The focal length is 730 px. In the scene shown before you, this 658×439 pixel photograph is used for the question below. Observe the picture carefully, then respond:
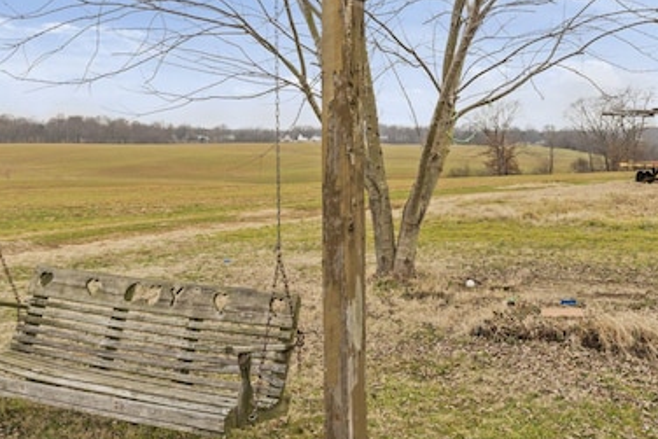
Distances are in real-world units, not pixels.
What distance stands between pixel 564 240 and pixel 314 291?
6505 mm

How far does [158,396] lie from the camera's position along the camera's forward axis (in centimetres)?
375

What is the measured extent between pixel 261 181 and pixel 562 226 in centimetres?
2537

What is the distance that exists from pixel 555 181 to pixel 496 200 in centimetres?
1591

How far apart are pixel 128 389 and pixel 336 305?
1.23 m

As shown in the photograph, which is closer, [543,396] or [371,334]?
[543,396]

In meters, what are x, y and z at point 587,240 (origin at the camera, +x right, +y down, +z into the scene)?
(4.62, 0.36, 13.35)

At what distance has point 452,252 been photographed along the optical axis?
12.2 metres

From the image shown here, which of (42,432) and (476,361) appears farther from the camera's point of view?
(476,361)

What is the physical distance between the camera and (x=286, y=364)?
4.03 metres

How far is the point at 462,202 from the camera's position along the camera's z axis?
23.2m

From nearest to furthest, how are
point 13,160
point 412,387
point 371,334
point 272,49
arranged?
1. point 412,387
2. point 371,334
3. point 272,49
4. point 13,160

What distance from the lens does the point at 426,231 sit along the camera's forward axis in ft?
51.0

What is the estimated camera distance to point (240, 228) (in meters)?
16.4

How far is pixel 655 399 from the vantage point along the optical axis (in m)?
4.91

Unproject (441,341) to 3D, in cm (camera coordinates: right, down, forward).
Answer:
(96, 103, 635)

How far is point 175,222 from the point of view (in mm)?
17515

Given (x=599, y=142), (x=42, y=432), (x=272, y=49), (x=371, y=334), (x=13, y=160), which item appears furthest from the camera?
(x=599, y=142)

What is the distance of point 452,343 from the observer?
6272mm

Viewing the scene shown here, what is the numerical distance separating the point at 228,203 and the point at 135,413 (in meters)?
20.6

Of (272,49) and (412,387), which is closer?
(412,387)

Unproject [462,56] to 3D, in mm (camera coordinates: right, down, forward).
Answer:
(1428, -1740, 7763)

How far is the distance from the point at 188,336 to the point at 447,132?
15.6 ft
